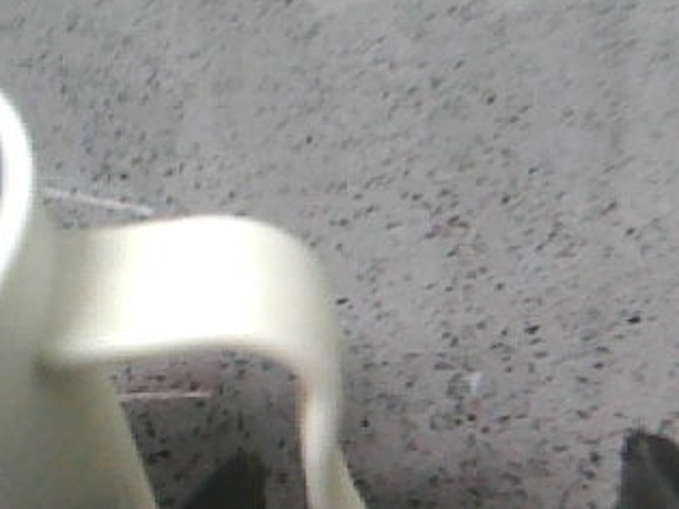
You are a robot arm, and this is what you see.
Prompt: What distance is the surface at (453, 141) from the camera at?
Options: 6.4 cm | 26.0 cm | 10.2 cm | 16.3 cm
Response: 26.0 cm

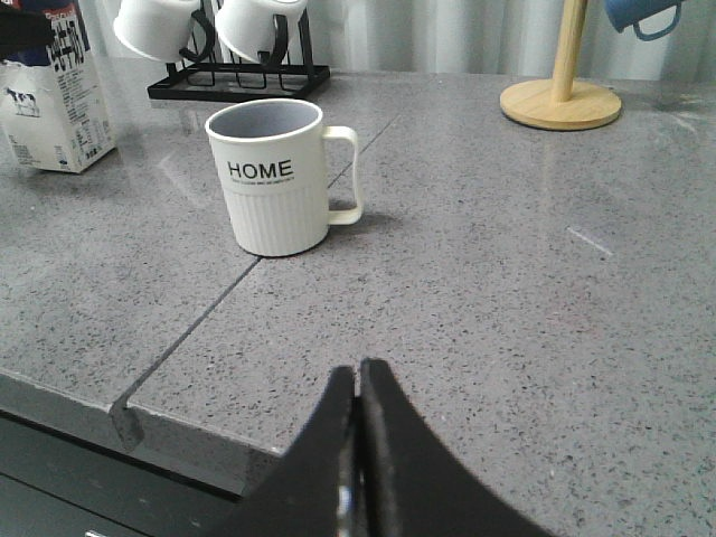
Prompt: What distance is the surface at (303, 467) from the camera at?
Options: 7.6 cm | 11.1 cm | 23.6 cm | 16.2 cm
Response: 7.6 cm

